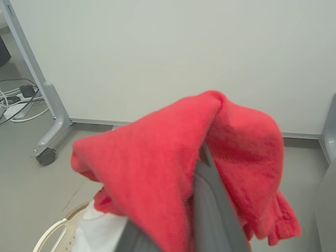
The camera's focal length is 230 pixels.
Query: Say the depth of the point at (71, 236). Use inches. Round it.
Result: 19 in
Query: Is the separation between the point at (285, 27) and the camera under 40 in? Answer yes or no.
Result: yes
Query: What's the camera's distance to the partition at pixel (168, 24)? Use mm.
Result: 590 mm
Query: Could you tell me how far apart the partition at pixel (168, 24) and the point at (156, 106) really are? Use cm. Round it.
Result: 27 cm
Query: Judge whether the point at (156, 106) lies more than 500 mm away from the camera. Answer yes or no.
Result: yes
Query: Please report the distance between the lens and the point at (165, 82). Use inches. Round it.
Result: 28 in
